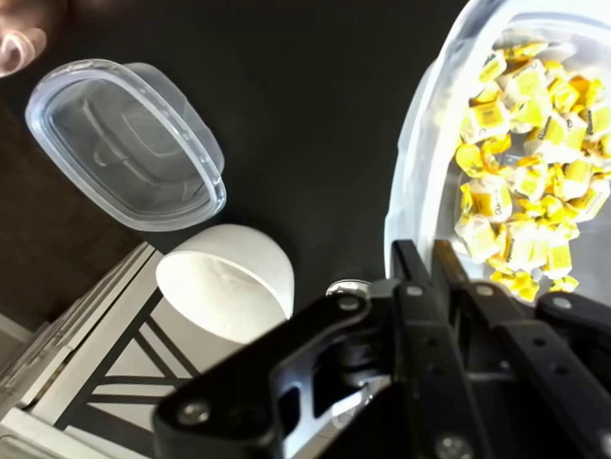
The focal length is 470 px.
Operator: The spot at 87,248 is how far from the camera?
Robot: 233.2 cm
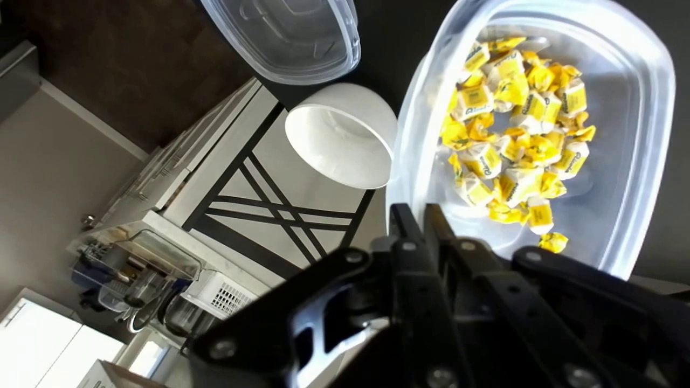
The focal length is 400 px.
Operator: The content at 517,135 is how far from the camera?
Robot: 20.8 cm
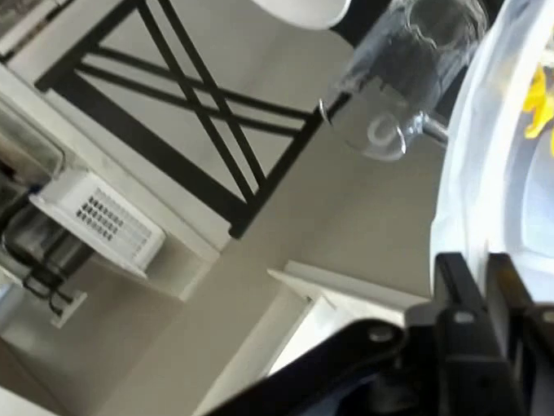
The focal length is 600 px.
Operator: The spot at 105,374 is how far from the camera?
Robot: 155.9 cm
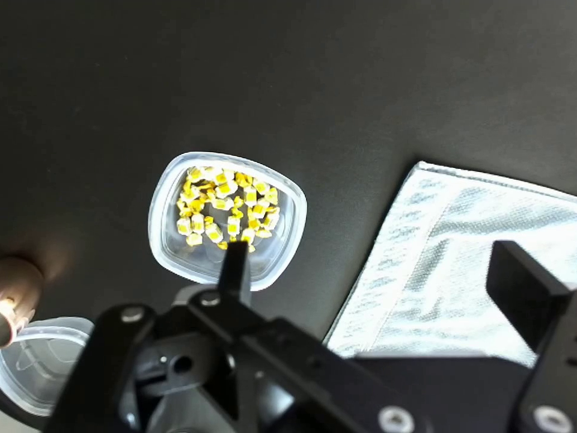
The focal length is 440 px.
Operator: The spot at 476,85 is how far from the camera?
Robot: 48.5 cm
